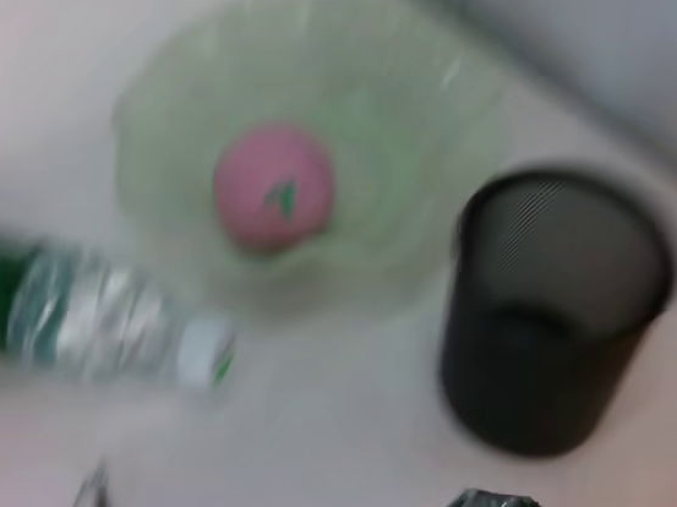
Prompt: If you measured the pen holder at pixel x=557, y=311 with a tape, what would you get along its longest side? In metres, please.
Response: 0.126

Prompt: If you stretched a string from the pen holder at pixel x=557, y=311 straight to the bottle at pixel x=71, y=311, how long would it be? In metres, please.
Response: 0.224

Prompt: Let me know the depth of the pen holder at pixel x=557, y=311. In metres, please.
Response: 0.341

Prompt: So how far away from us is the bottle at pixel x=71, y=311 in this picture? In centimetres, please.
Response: 34.7

